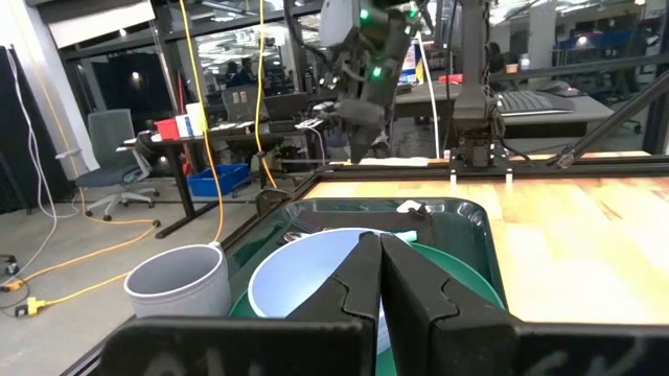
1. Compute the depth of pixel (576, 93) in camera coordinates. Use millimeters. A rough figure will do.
1175 mm
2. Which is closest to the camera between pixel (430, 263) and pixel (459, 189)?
pixel (430, 263)
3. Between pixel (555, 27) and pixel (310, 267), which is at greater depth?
pixel (555, 27)
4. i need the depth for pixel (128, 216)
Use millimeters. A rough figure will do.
3222 mm
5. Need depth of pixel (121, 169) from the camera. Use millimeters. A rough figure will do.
3397 mm
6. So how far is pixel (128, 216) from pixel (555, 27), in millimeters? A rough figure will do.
4508 mm
